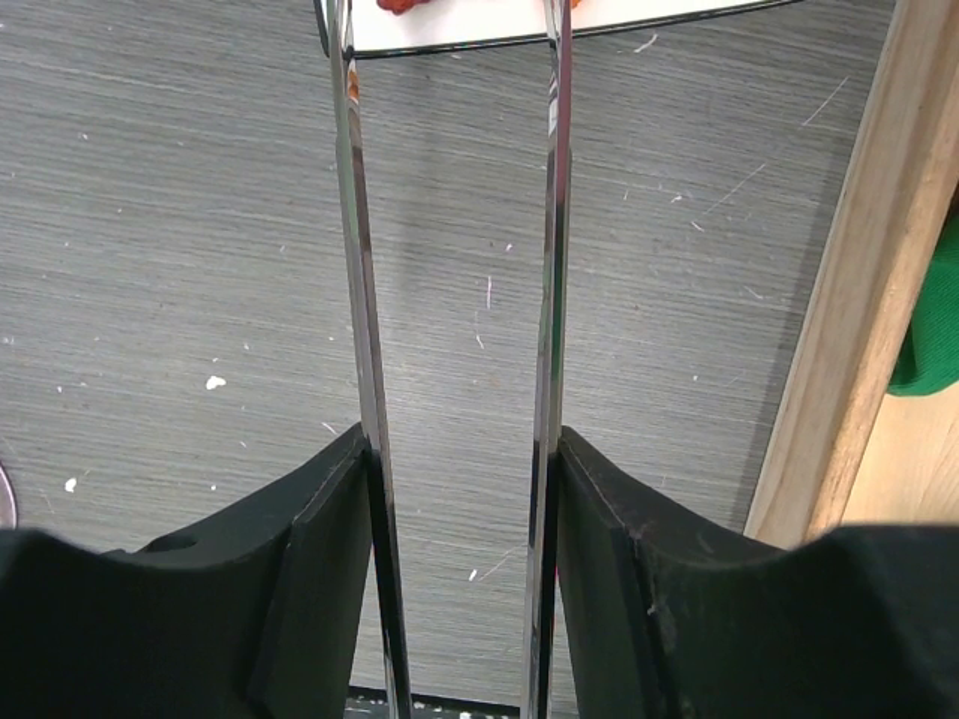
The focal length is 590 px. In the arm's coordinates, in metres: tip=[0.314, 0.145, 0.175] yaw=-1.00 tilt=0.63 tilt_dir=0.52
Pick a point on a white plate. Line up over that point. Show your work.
White plate: pixel (441, 23)
Spot straight below the gripper: (456, 324)
Gap right in the picture ≈ -0.005 m
Gap up in the picture ≈ 0.135 m
Picture right, in the arm's axes = (cos(yaw), sin(yaw)) = (cos(-1.00), sin(-1.00)) = (0.540, -0.841)
Picture up, in the arm's axes = (-sin(yaw), cos(yaw)) = (0.841, 0.540)
Move = gap right * picture right + gap up * picture up = -0.005 * (0.540, -0.841) + 0.135 * (0.841, 0.540) = (0.111, 0.077) m
Target = tip + move = (0.314, 0.145) + (0.111, 0.077) = (0.425, 0.222) m
Length of the move = sqrt(0.111^2 + 0.077^2) = 0.135 m
Already lined up (within 0.02 m)? 0.135 >= 0.02, so no
